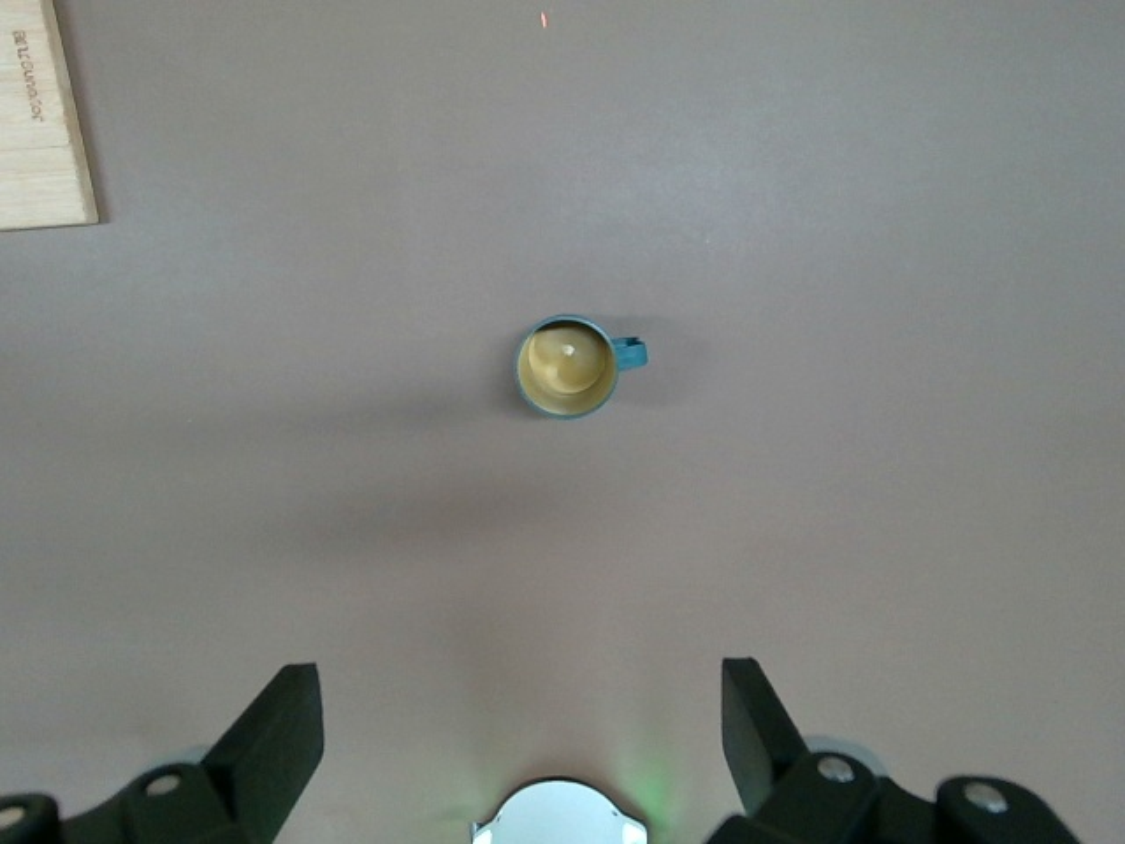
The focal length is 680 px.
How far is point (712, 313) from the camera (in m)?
0.617
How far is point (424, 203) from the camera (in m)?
0.606
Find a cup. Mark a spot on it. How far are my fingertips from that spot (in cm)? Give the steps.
Where the fingertips would meet: at (522, 672), depth ~ 16.4 cm
Cup: at (568, 361), depth ~ 60.5 cm
Forward = object depth - fingertip depth = 60.5 - 16.4 = 44.1 cm
Right of the fingertips ~ 1.2 cm
Down from the fingertips ~ -11.6 cm
Distance = sqrt(forward**2 + right**2 + down**2) = sqrt(44.1**2 + 1.2**2 + (-11.6)**2) = 45.6 cm
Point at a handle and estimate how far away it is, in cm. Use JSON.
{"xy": [630, 350], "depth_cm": 59.2}
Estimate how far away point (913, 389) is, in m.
0.625
